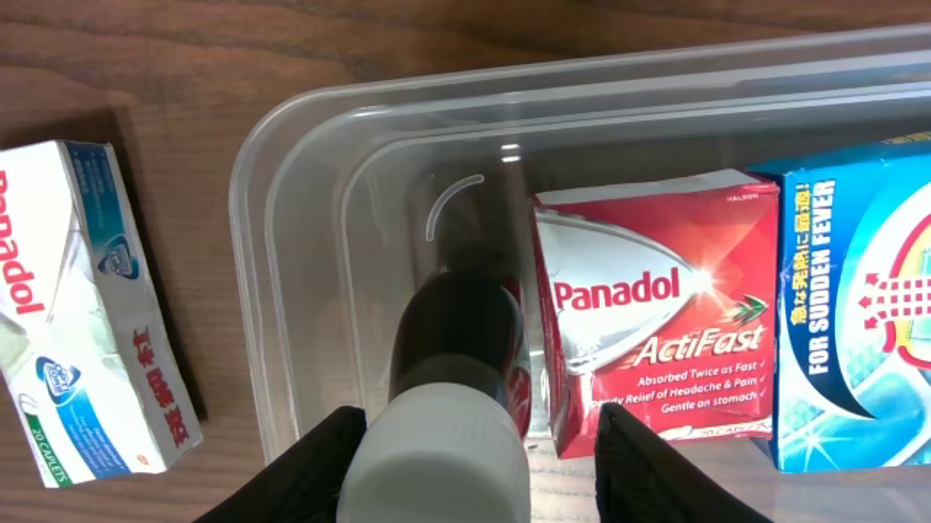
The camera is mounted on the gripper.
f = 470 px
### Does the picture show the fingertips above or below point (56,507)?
above

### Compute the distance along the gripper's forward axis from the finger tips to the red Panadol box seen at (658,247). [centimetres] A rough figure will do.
5 cm

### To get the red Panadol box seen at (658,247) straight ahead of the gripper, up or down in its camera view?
up

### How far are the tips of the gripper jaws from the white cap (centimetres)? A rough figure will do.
3 cm

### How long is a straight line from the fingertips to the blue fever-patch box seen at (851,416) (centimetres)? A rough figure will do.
13 cm

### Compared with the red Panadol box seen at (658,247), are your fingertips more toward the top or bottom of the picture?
bottom

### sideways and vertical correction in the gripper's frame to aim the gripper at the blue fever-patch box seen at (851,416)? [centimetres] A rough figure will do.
right by 12 cm, down by 4 cm

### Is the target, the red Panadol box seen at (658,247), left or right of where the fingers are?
right

